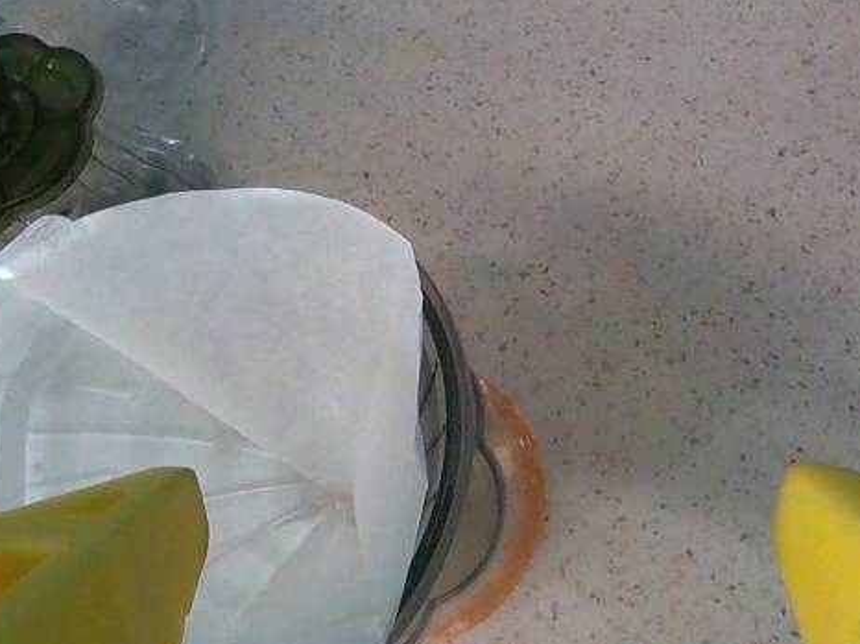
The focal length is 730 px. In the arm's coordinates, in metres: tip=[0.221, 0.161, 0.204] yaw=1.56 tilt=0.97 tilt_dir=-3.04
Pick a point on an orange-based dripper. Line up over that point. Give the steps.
Orange-based dripper: pixel (508, 515)
Where the gripper would land: (579, 586)
Gap right in the picture: about -0.025 m
Gap up in the picture: about 0.025 m
Picture right, in the arm's axes = (cos(yaw), sin(yaw)) = (cos(1.56), sin(1.56)) = (0.011, 1.000)
Picture up, in the arm's axes = (-sin(yaw), cos(yaw)) = (-1.000, 0.011)
Move = gap right * picture right + gap up * picture up = -0.025 * (0.011, 1.000) + 0.025 * (-1.000, 0.011) = (-0.025, -0.025) m
New position = tip + move = (0.221, 0.161) + (-0.025, -0.025) = (0.196, 0.136) m
Distance to move = sqrt((-0.025)^2 + (-0.025)^2) = 0.035 m
Lined up before moving (within 0.02 m)? 0.035 >= 0.02, so no
